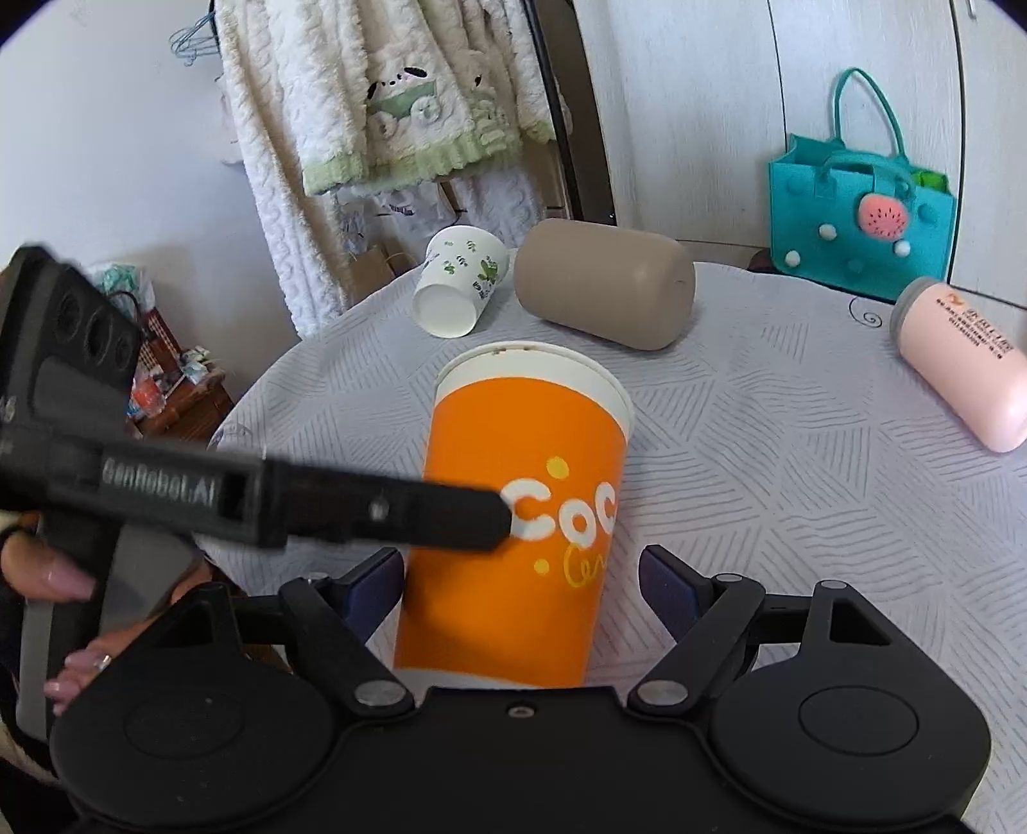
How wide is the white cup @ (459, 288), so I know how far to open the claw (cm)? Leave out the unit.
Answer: 5.7
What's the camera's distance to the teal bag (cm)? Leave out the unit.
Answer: 47.1
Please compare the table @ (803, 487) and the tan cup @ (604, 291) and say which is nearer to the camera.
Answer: table
